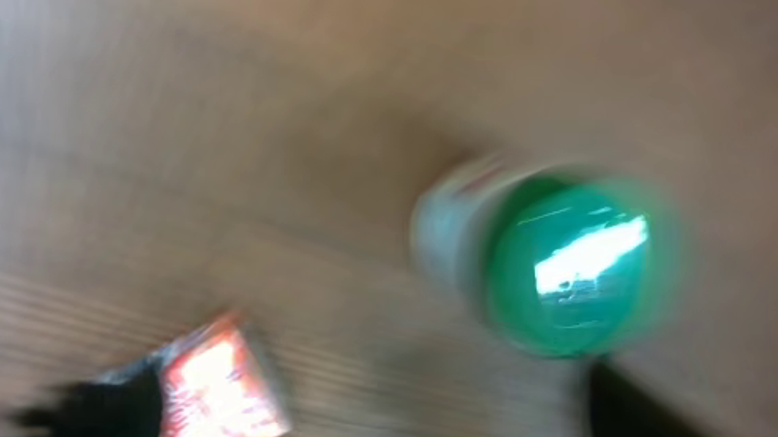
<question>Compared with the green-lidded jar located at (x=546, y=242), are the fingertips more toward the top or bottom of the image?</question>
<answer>bottom</answer>
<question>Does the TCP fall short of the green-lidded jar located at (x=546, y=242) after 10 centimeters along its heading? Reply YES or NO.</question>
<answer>NO</answer>
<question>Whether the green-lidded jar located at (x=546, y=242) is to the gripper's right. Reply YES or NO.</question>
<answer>YES</answer>
